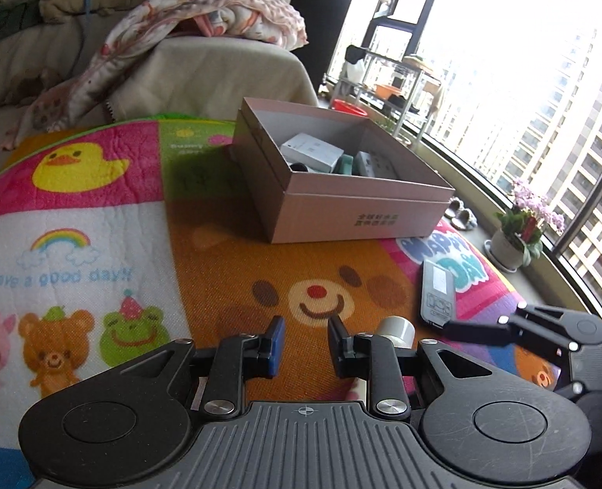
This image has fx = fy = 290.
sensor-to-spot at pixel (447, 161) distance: 200.0cm
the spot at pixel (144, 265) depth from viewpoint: 19.0cm
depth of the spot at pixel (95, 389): 5.6cm
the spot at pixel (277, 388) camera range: 15.3cm
